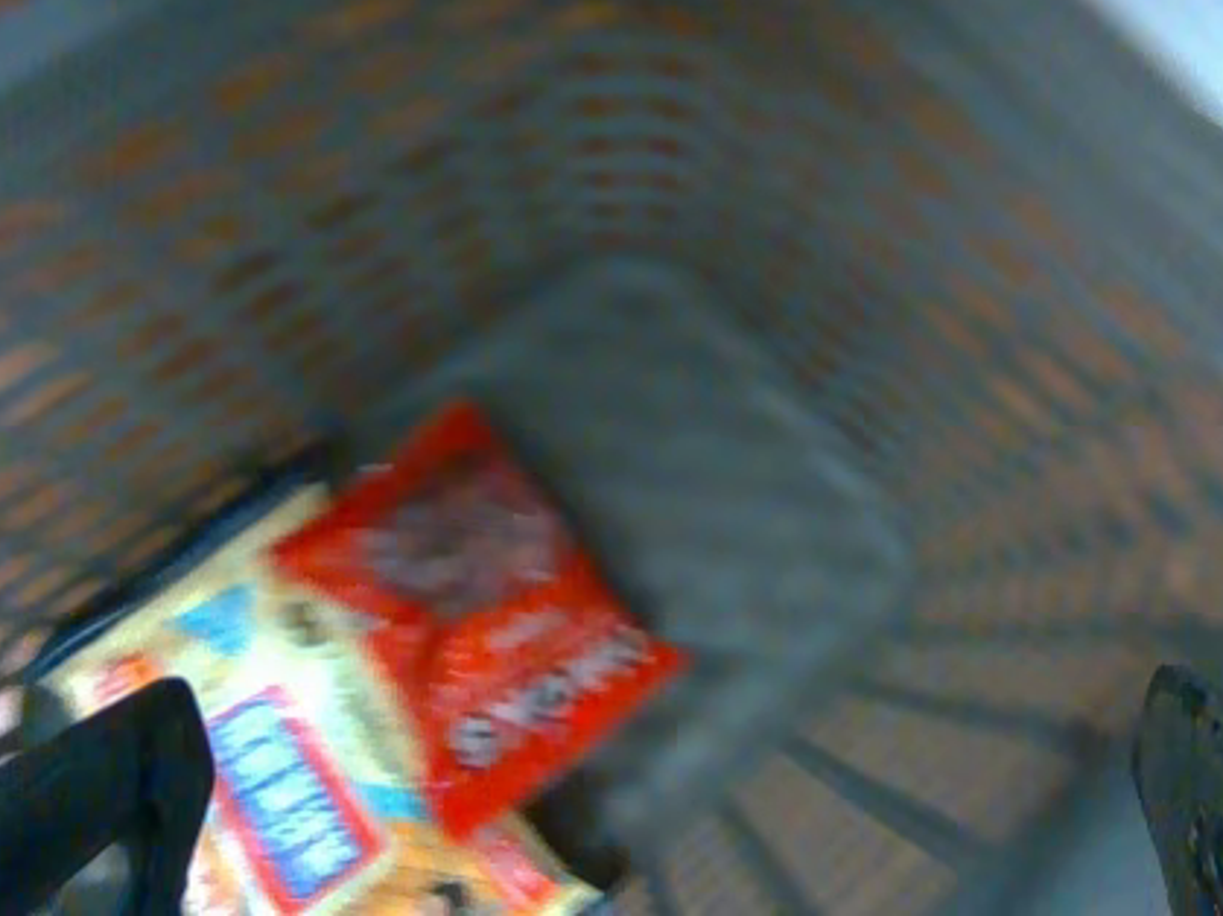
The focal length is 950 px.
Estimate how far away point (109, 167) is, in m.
0.25
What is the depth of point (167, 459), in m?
0.37
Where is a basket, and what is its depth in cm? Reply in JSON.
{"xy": [979, 290], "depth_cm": 29.8}
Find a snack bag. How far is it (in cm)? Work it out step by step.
Location: (439, 552)
Opposite edges: (353, 487), (576, 758)
Apparent span = sqrt((576 - 353)^2 + (758 - 487)^2) = 351 px
Actual span: about 15.4 cm
Distance from the camera = focal length * actual span / apparent span = 950 * 15.4 / 351 = 41.7 cm
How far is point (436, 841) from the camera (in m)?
0.37
